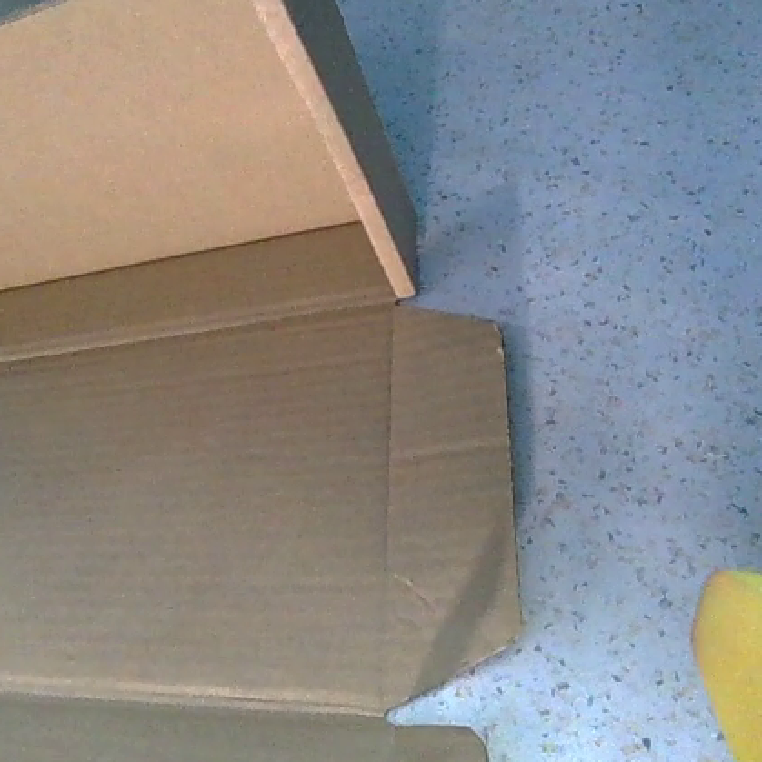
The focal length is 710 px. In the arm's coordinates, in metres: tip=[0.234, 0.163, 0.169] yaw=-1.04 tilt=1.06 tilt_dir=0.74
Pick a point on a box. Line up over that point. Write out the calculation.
Box: at (93, 173)
Spot straight below the gripper: (520, 713)
Gap right in the image ~ -0.145 m
Gap up in the image ~ 0.216 m
Image right, in the arm's axes = (cos(yaw), sin(yaw)) = (cos(-1.04), sin(-1.04)) = (0.506, -0.862)
Image up, in the arm's axes = (-sin(yaw), cos(yaw)) = (0.862, 0.506)
Move = gap right * image right + gap up * image up = -0.145 * (0.506, -0.862) + 0.216 * (0.862, 0.506) = (0.113, 0.234) m
Goal = tip + move = (0.234, 0.163) + (0.113, 0.234) = (0.347, 0.397) m
Length of the move = sqrt(0.113**2 + 0.234**2) = 0.260 m
Lined up before moving (within 0.02 m)? 0.260 >= 0.02, so no
